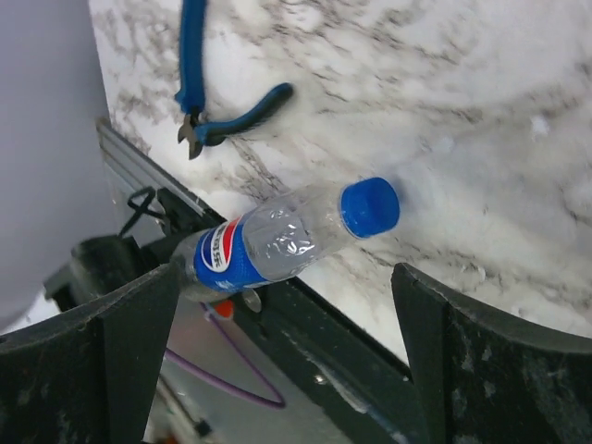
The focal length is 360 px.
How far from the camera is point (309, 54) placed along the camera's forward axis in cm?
21.6

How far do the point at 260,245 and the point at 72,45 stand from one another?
436 mm

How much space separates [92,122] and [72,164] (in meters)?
0.070

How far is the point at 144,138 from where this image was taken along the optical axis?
0.435 metres

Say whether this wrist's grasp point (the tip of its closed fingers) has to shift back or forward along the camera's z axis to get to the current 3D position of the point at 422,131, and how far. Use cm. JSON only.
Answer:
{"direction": "forward", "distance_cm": 3.4}

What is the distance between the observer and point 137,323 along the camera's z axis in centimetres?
11.1

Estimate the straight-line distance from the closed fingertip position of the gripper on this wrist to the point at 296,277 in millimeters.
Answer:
169

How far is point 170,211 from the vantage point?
434 millimetres

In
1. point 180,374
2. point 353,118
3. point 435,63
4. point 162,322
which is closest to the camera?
point 162,322

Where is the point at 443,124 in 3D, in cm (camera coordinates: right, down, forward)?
(7.0, -4.8, 17.4)

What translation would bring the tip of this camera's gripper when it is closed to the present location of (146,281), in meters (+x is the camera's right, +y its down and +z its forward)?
(-0.046, 0.000, -0.026)

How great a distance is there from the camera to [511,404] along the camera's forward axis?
0.067 metres

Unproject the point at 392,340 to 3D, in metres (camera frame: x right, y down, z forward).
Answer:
(0.066, 0.081, 0.253)

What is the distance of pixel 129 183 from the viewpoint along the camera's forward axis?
528mm

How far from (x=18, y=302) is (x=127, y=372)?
64.1 centimetres

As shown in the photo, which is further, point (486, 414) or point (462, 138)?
point (462, 138)

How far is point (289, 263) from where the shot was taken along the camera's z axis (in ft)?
0.720

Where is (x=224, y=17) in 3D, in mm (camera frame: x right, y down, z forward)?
(-53, -149, 258)

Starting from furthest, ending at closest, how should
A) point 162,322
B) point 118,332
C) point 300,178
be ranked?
point 300,178
point 162,322
point 118,332

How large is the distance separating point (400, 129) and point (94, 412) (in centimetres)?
17.6

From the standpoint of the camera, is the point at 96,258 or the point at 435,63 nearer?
the point at 435,63

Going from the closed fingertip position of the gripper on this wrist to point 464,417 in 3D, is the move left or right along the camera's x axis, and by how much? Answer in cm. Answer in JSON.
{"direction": "right", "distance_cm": 4.5}

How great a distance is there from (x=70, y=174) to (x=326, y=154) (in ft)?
1.582

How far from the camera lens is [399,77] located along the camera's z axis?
18.2 cm

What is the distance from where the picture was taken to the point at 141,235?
56.9 cm

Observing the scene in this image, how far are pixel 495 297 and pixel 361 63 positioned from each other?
14.2cm

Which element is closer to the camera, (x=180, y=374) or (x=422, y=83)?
(x=422, y=83)
